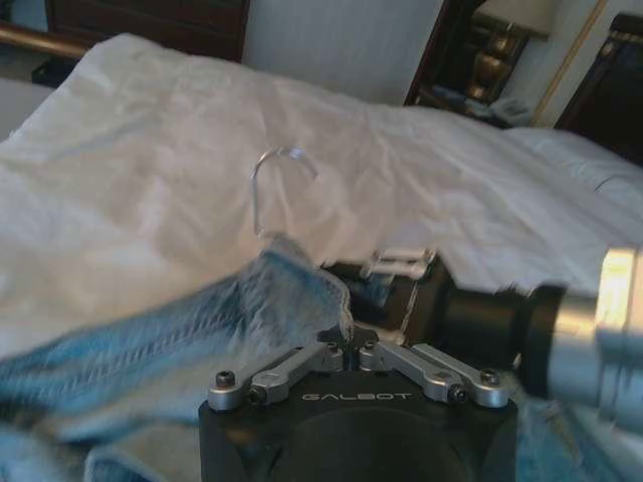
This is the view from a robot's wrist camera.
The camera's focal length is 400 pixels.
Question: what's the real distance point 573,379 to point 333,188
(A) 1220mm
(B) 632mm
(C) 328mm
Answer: B

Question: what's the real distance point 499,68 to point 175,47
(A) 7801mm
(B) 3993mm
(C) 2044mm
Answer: C

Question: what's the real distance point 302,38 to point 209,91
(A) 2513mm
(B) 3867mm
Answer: A

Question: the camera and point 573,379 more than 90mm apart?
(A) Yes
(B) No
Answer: A

